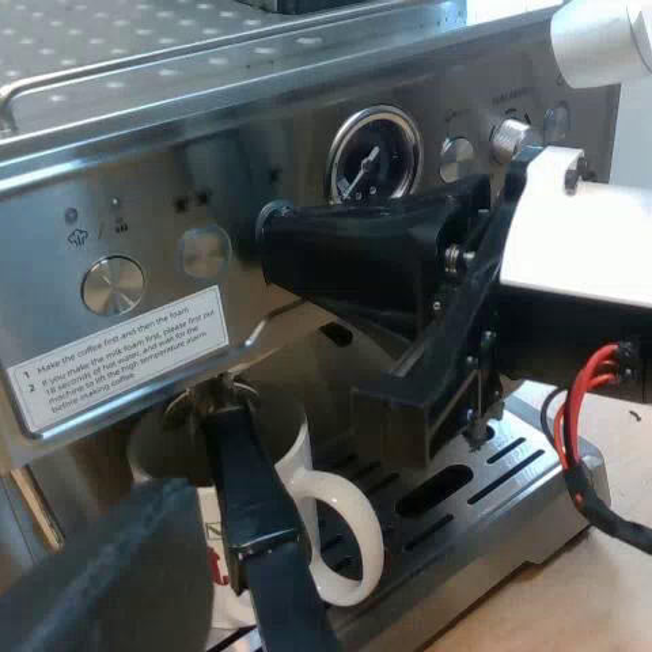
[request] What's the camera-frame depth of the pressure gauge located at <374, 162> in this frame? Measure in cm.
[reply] around 30.6 cm
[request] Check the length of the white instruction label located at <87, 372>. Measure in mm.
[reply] around 67 mm
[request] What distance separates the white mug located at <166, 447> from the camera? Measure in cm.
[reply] around 37.0 cm
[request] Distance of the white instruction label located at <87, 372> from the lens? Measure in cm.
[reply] around 25.7 cm
